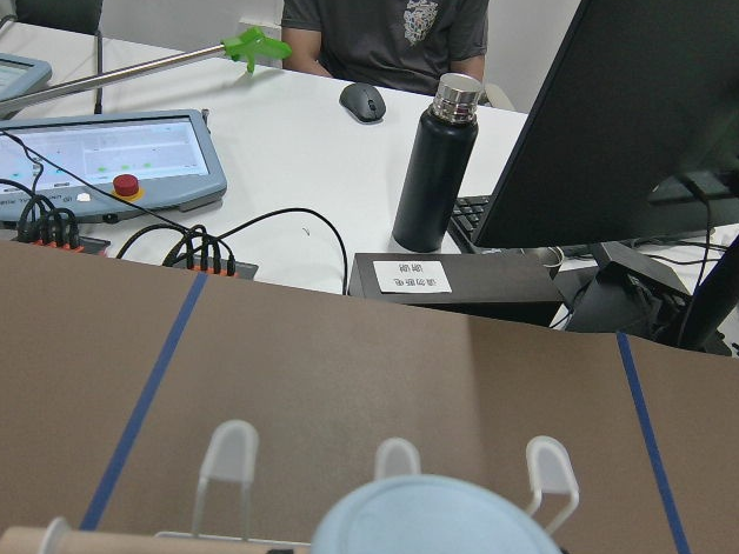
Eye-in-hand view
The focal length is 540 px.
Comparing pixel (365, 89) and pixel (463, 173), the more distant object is pixel (365, 89).
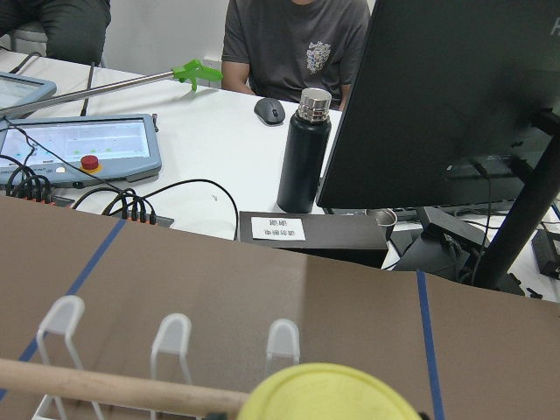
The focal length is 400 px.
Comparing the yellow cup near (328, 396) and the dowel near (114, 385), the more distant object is the dowel.
